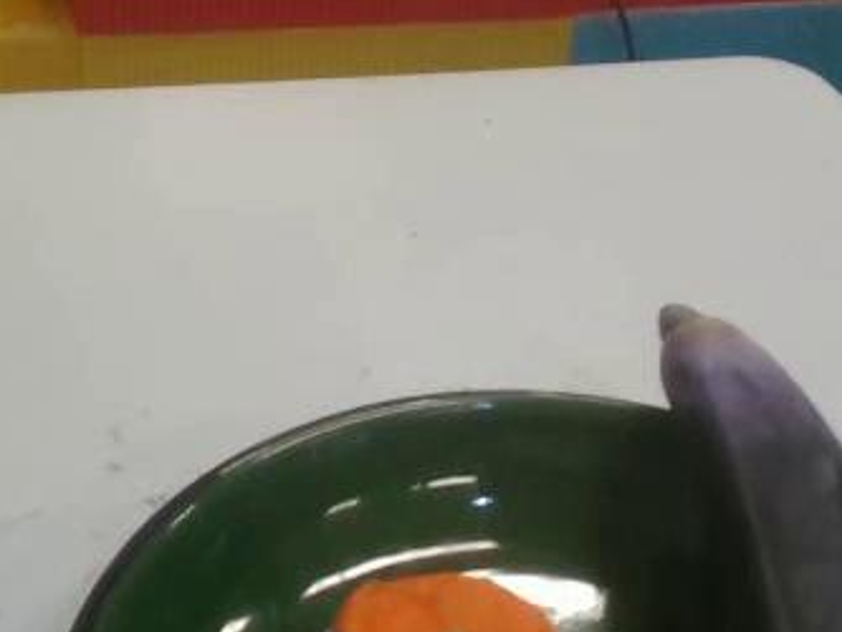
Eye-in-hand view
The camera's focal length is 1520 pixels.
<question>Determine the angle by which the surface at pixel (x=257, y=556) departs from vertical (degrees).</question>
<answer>Around 44°</answer>
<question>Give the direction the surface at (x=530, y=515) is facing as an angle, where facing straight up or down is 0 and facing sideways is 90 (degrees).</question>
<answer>Around 41°</answer>
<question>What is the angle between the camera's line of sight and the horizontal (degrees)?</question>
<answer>Around 34°</answer>
